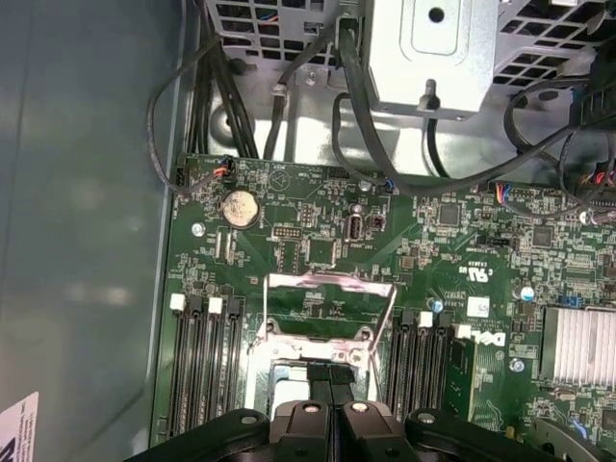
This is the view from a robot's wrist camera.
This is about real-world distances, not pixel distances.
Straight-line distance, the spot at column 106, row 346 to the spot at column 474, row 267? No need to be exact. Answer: It's about 20 cm.
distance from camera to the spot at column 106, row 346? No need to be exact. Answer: Maybe 16 cm.
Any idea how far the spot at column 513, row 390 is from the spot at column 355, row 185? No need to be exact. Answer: Close to 16 cm.
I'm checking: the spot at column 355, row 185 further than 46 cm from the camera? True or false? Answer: False
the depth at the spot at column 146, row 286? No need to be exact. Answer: It's 20 cm away.
